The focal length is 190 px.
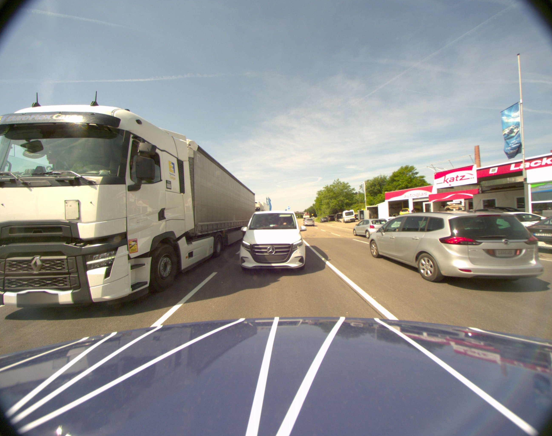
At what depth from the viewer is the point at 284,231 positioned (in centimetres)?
621

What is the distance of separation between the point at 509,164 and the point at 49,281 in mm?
23838

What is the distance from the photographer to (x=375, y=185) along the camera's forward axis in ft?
155

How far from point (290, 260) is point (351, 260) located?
11.5 ft

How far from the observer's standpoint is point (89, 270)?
10.0 ft

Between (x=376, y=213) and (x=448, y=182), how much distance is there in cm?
2228

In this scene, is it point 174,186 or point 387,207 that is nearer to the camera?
point 174,186

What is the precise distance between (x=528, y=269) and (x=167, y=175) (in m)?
6.70

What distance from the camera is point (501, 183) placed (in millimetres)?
19996

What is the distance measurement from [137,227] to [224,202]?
17.9ft

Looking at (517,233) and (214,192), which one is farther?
(214,192)

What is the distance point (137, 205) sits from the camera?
11.8 feet

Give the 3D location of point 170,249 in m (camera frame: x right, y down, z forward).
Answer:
(-2.60, 0.77, 4.81)

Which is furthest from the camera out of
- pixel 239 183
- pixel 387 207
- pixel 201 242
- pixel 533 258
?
pixel 387 207

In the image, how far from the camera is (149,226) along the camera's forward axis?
3.91m

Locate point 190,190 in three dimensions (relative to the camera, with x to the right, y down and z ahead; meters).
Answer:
(-2.55, -0.83, 5.85)

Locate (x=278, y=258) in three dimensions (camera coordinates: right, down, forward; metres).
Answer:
(0.06, 1.06, 5.11)

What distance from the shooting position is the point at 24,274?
2.91m

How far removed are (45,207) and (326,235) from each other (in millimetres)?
16987

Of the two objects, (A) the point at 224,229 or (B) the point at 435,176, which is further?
(B) the point at 435,176

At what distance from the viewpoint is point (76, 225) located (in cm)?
298

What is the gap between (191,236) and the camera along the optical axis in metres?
5.81

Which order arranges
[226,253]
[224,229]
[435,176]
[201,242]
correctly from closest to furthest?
1. [201,242]
2. [224,229]
3. [226,253]
4. [435,176]
